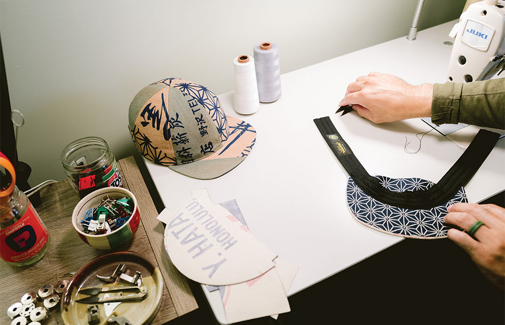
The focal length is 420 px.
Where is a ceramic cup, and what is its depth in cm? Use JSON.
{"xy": [113, 235], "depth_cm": 61.3}
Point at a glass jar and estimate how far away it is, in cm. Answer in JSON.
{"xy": [90, 165], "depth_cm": 67.9}
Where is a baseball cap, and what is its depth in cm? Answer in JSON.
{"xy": [188, 130], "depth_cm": 72.7}
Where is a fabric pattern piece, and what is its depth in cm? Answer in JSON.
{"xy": [398, 214], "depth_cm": 65.5}
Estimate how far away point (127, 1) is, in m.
0.785
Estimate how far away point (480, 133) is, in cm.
76.5
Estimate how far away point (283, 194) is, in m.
0.700
